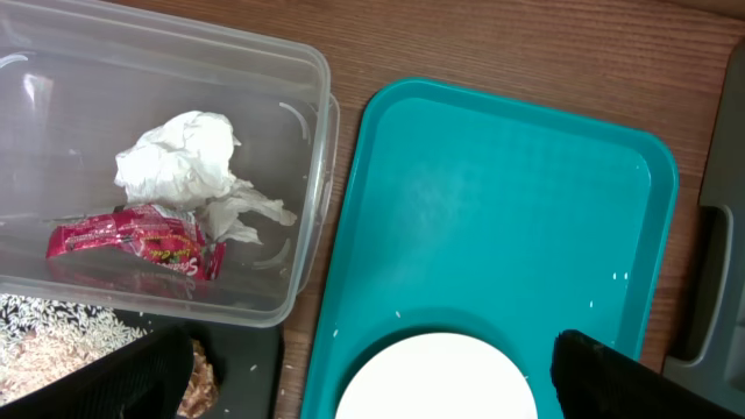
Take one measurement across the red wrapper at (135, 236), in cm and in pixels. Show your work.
Actual size ≈ 12.7 cm
Edges: (59, 225), (225, 249)
Apparent size = sqrt((225 - 59)^2 + (249 - 225)^2) = 168 px
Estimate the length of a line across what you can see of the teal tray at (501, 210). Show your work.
Actual size ≈ 30.7 cm
Edges: (334, 242), (648, 313)
Apparent size = sqrt((648 - 334)^2 + (313 - 242)^2) = 322 px
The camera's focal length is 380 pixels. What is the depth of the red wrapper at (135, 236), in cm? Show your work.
Distance from the camera = focal length * actual size / apparent size = 380 * 12.7 / 168 = 28.7 cm
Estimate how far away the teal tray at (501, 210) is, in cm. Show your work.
Distance from the camera = focal length * actual size / apparent size = 380 * 30.7 / 322 = 36.2 cm
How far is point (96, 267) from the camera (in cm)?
31.8
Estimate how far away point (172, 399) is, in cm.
8.7
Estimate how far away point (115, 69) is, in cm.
32.6
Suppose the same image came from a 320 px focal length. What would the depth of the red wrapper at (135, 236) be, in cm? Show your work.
Distance from the camera = focal length * actual size / apparent size = 320 * 12.7 / 168 = 24.2 cm
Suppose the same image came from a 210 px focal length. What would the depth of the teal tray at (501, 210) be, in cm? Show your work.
Distance from the camera = focal length * actual size / apparent size = 210 * 30.7 / 322 = 20.0 cm
